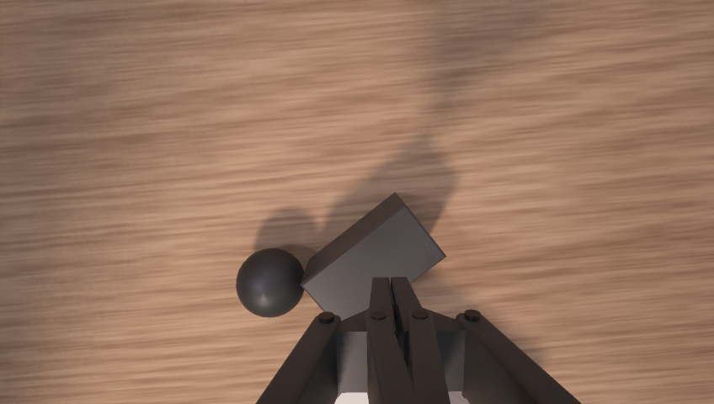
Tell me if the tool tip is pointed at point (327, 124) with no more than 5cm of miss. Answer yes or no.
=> No
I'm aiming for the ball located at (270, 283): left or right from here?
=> Left
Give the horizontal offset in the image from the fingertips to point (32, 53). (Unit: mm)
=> 202mm left
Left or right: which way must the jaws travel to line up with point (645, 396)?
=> Right
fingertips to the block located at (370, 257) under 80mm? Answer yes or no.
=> Yes
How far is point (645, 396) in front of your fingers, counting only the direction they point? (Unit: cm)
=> About 9.4cm
